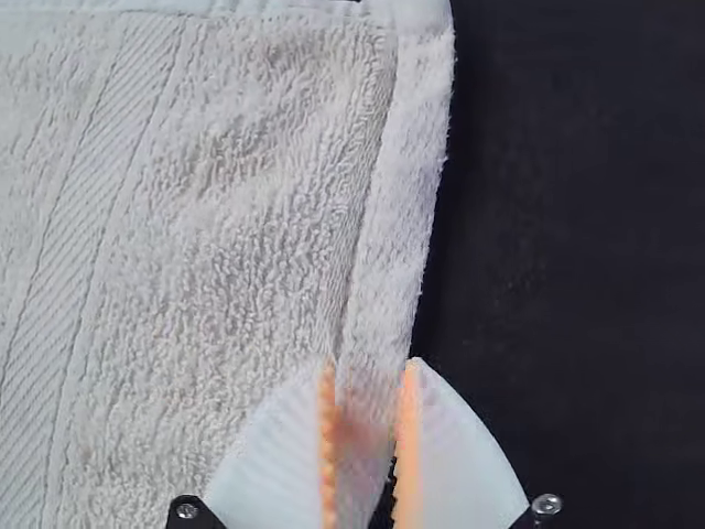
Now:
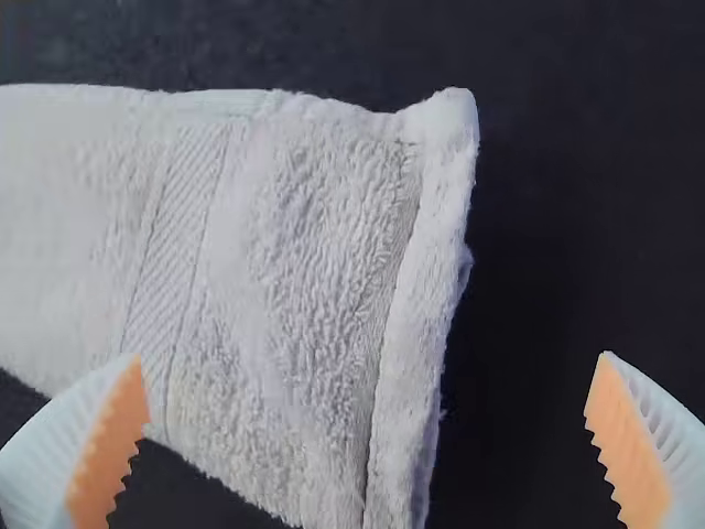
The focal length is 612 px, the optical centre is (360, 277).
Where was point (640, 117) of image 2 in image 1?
out of view
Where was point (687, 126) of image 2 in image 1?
out of view
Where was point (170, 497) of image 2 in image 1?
out of view
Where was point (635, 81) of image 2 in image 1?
out of view
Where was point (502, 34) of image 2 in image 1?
out of view
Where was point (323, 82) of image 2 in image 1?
out of view
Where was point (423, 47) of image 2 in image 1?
out of view
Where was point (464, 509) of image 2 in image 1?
out of view
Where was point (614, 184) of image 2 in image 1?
out of view
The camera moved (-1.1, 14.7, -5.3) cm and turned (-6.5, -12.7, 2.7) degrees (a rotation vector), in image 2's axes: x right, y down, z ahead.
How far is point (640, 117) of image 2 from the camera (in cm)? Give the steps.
In image 1: out of view, so can't triangulate
Estimated depth ≈ 14.6 cm
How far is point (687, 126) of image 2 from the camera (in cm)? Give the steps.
In image 1: out of view, so can't triangulate
Estimated depth ≈ 14.2 cm
